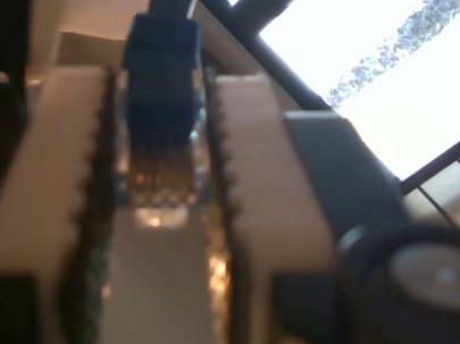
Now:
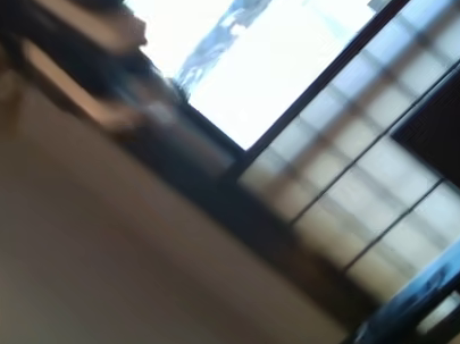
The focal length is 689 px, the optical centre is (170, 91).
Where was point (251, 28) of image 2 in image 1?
[417, 53]
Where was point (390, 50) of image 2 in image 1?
out of view
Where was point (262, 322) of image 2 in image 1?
out of view
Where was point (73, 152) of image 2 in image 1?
hidden
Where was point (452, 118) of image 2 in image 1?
out of view
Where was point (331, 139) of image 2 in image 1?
out of view
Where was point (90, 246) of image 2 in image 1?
hidden
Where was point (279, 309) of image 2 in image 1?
out of view
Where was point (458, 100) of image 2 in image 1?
out of view
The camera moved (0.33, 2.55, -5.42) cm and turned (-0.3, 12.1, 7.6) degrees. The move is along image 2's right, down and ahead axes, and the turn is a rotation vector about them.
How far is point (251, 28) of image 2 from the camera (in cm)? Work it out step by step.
Match in image 1: (417, 53)
Lens distortion: small
With the camera's turn undone = (417, 53) rotated by (0.3, -12.1, -7.6) degrees = (256, 30)
Parallax in x = 256 - 251 = 5 px, too small to triangulate
Depth by eye ≈ 288.4 cm
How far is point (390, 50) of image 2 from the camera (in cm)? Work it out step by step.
Match in image 1: out of view, so can't triangulate
Depth by eye ≈ 250.5 cm
